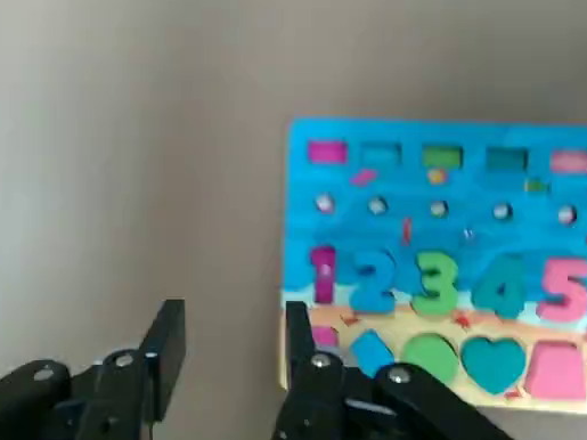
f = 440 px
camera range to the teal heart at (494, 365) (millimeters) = 275
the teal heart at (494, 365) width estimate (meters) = 0.04
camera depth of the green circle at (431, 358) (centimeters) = 28
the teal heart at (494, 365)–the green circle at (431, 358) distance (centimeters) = 4
